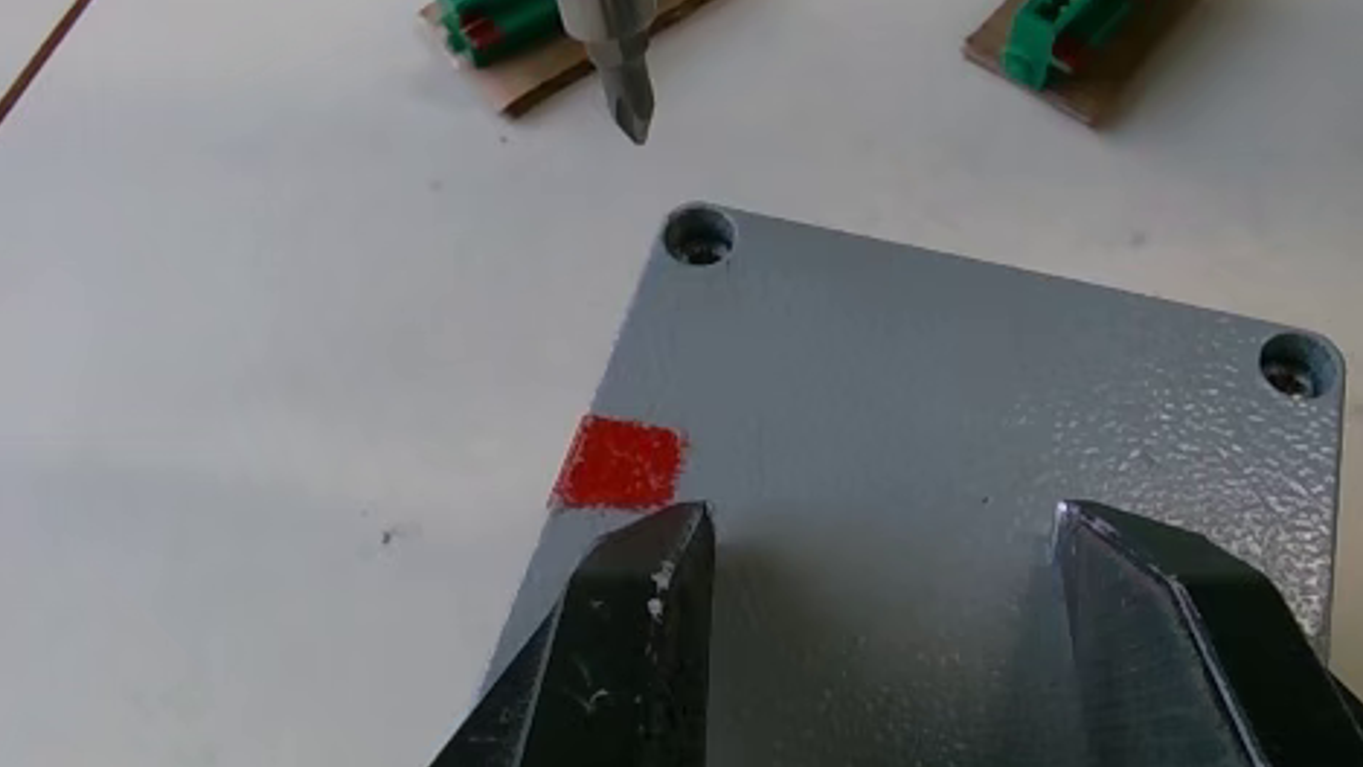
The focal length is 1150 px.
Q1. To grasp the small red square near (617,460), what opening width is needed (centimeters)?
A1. Around 1.1 cm

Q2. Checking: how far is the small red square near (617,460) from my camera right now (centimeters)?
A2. Around 10.7 cm

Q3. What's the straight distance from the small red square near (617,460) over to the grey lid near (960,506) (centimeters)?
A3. Around 3.2 cm

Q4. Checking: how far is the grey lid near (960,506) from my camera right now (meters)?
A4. Around 0.104 m

